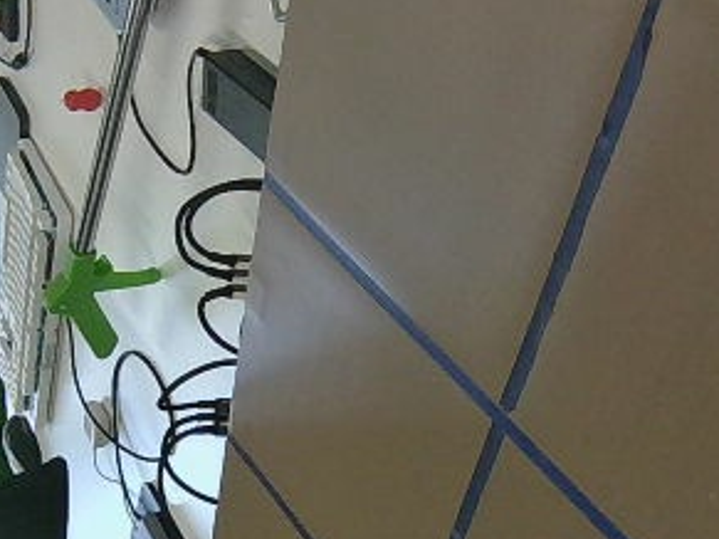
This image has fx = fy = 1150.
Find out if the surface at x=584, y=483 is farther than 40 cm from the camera Yes.
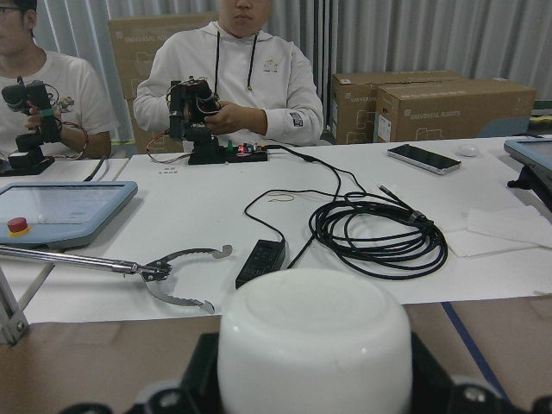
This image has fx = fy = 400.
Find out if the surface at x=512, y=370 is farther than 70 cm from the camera No.
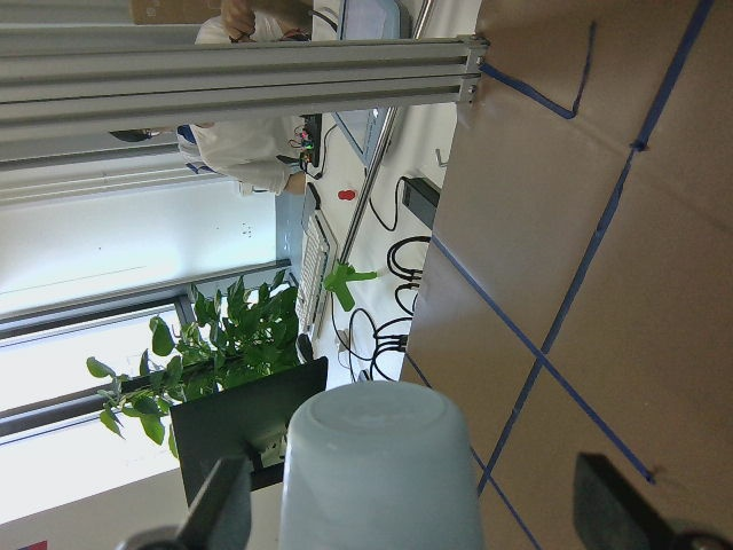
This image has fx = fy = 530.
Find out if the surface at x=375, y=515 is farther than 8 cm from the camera Yes.
